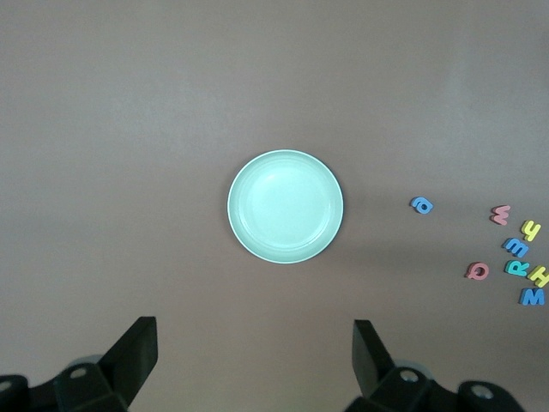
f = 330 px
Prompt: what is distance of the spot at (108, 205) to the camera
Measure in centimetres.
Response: about 61.2cm

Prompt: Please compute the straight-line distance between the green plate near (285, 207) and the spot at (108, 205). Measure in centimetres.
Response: about 32.7cm

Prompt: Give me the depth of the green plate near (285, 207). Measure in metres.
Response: about 0.598m

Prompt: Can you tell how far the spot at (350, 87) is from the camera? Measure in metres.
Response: about 0.566m

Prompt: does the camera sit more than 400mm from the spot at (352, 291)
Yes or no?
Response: yes

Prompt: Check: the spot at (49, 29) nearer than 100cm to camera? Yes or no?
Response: yes

